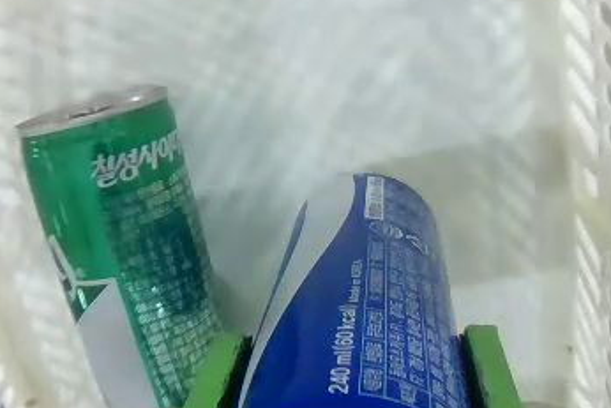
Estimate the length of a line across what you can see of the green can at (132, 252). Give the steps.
Actual size ≈ 4.8 cm
Endpoints: (58, 272), (202, 234)
Size in pixels = √((202 - 58)² + (272 - 234)²) = 149 px
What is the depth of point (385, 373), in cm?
10.9
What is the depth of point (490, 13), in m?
0.20
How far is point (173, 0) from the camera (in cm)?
20.8
